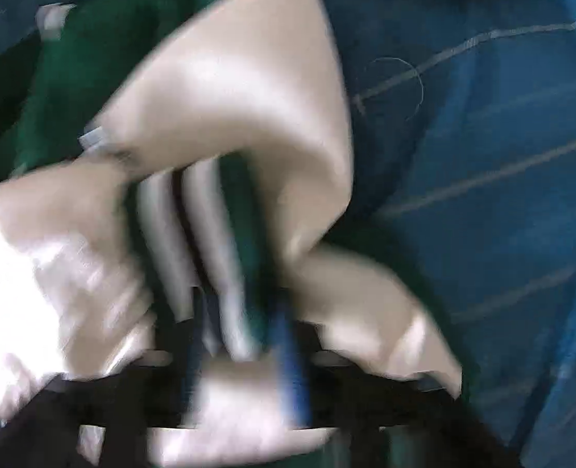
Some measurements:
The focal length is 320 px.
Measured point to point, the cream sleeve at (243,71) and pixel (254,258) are 7.1 cm apart.
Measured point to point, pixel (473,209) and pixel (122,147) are 20.4 cm apart.
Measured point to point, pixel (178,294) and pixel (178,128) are 7.0 cm apart.
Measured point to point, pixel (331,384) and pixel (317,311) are 4.7 cm apart.
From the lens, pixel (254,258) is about 11.7 cm away.
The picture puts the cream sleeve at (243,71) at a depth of 10.8 cm.
